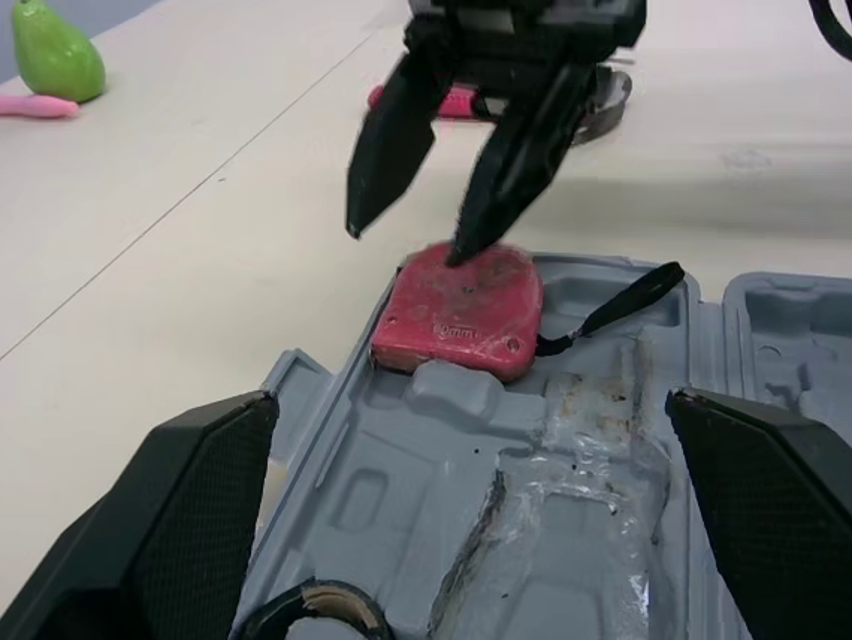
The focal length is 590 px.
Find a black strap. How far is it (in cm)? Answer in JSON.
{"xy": [658, 283], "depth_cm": 21.7}
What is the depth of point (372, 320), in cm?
23.6
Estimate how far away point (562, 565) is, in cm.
16.0
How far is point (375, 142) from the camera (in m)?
0.199
